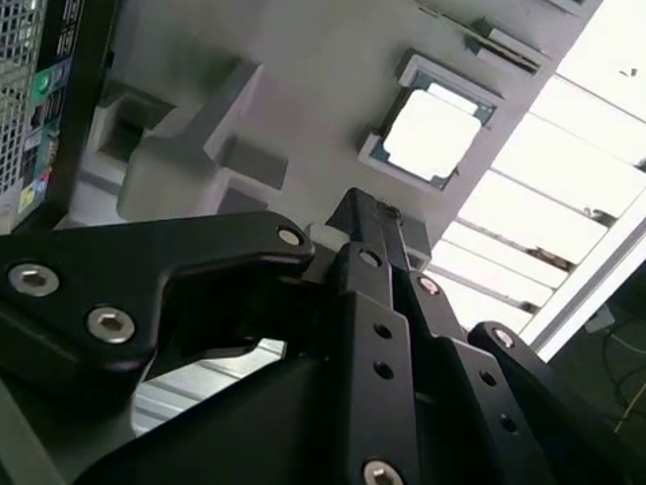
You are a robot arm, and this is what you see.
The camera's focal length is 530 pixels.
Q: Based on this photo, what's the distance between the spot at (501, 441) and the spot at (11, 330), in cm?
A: Looks like 6.9 cm.
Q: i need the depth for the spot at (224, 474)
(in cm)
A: Approximately 6.3 cm.
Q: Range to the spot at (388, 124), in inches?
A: The camera is 11.7 in from the spot at (388, 124).
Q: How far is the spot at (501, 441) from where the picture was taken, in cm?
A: Around 7.8 cm.
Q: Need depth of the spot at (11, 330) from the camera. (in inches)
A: The depth is 2.6 in.
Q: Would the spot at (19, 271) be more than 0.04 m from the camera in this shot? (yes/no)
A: yes
